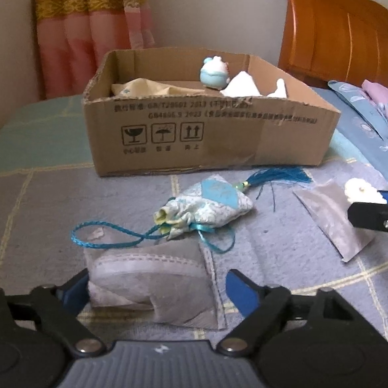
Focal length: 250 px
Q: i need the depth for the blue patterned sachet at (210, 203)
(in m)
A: Its depth is about 0.18 m.
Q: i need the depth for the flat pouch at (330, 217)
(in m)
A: Its depth is about 0.18 m.
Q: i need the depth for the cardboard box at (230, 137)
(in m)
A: Its depth is about 0.21 m.
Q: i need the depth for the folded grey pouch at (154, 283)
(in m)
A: Its depth is about 0.13 m.
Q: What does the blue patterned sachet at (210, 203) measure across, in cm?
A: 4 cm, roughly.
